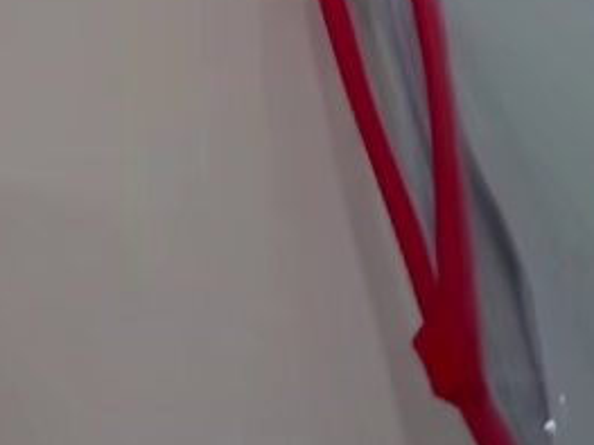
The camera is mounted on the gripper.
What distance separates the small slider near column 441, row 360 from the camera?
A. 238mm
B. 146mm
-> A.
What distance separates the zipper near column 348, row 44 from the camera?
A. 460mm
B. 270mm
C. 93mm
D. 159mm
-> B.
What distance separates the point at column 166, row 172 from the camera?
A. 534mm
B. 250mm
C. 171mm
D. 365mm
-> B.
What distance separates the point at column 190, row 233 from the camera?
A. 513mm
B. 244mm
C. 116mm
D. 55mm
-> B.
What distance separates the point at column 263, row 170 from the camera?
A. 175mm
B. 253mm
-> B.
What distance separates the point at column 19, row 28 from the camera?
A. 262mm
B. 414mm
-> A.
